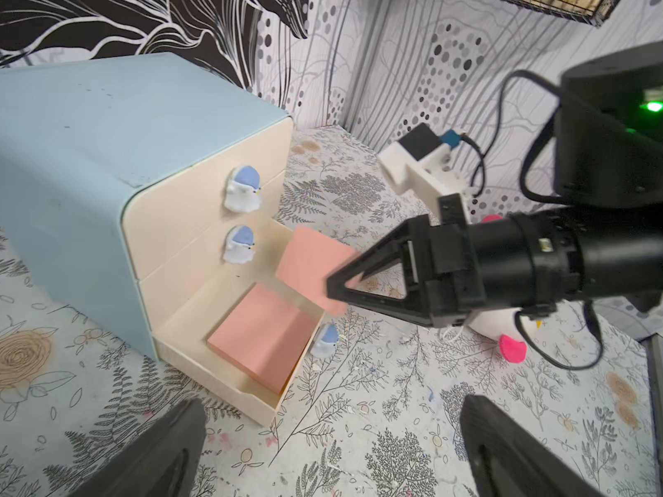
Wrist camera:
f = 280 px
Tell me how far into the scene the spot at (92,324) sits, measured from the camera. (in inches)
9.5 in
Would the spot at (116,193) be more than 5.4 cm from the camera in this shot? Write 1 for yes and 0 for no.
1
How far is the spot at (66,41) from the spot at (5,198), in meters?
0.249 m
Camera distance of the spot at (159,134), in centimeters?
16.5 cm
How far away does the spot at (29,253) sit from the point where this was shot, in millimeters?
204 mm
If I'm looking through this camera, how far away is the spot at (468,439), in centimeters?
9.1 cm
